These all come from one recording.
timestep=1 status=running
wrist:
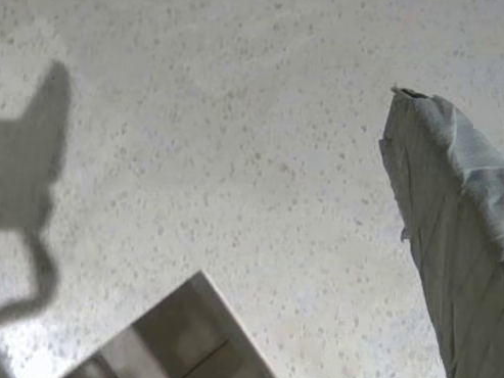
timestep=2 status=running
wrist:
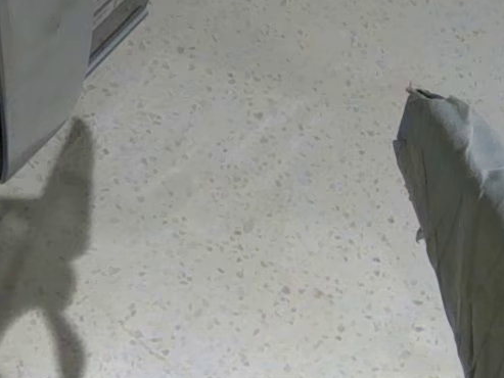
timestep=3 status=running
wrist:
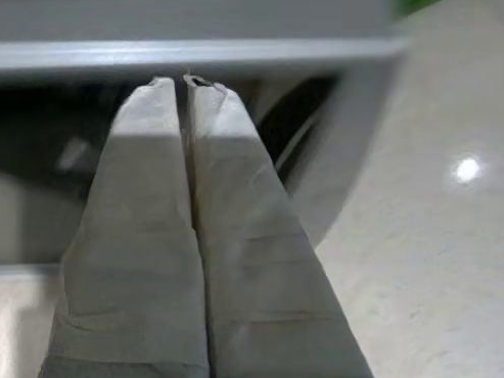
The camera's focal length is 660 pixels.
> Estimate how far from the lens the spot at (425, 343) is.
The distance from the camera to the spot at (425, 343) is 0.504 meters.
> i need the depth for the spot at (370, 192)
In this image, the depth of the spot at (370, 192) is roughly 0.545 meters.
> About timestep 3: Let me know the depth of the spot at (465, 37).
The camera depth at the spot at (465, 37) is 0.628 meters.
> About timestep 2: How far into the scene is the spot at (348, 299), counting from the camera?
The spot at (348, 299) has a depth from the camera of 0.380 meters.
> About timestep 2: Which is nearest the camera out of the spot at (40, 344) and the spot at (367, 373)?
Checking the spot at (40, 344) against the spot at (367, 373), the one with less depth is the spot at (40, 344).
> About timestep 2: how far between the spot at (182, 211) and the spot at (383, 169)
Between the spot at (182, 211) and the spot at (383, 169), the distance is 0.124 meters.
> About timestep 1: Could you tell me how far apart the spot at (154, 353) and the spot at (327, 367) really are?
A straight line from the spot at (154, 353) to the spot at (327, 367) would be 0.106 meters long.
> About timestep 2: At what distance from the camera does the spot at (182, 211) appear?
The z-distance from the camera to the spot at (182, 211) is 0.361 meters.
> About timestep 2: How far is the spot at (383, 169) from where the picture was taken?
The spot at (383, 169) sits 0.408 meters from the camera.
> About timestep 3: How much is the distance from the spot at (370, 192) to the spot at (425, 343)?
Taking depth into account, the spot at (370, 192) and the spot at (425, 343) are 0.117 meters apart.
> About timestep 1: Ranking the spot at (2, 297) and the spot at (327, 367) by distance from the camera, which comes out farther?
Between the spot at (327, 367) and the spot at (2, 297), the one that lies farther from the camera is the spot at (327, 367).
